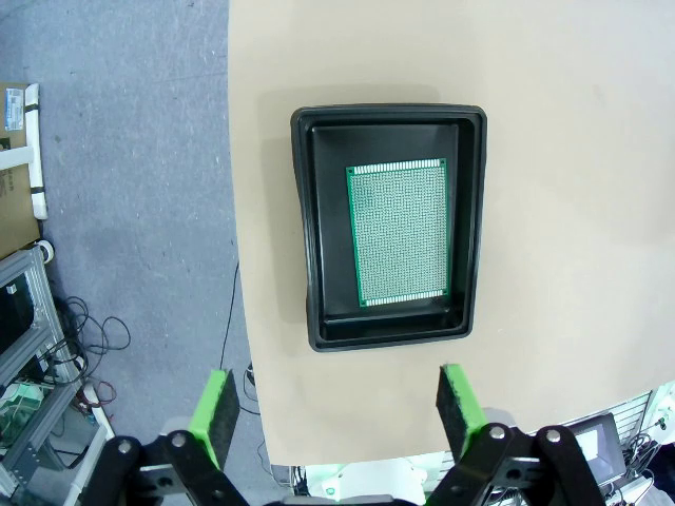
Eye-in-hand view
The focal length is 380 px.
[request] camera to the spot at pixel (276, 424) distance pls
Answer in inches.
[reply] 14.5 inches
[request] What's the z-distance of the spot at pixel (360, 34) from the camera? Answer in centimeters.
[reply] 25.0 centimeters
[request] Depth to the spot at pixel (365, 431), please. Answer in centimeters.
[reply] 38.1 centimeters
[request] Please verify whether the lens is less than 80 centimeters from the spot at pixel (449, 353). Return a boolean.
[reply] true
